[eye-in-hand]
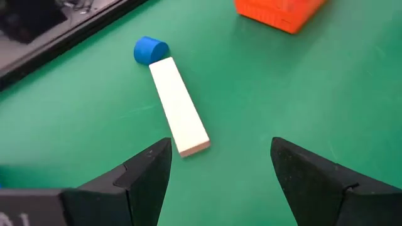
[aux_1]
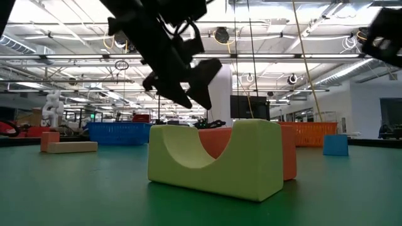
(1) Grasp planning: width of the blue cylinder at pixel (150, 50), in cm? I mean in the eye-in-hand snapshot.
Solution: 3.8cm
